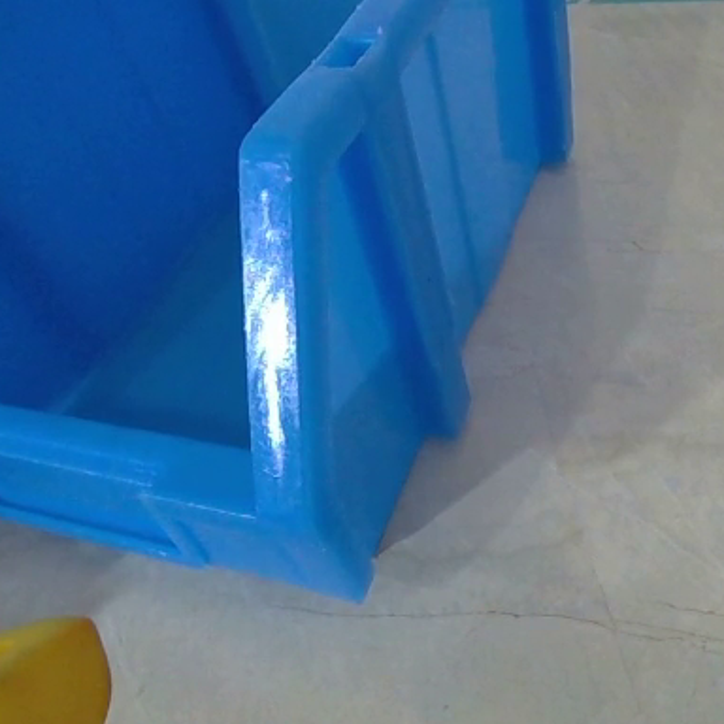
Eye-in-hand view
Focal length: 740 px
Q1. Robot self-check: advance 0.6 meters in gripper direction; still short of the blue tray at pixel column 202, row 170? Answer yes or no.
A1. no

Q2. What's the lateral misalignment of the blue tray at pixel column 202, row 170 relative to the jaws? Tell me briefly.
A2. Around 0.107 meters left.

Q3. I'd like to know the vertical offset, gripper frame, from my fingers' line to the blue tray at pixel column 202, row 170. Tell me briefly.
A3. I'd say 0.015 meters up.

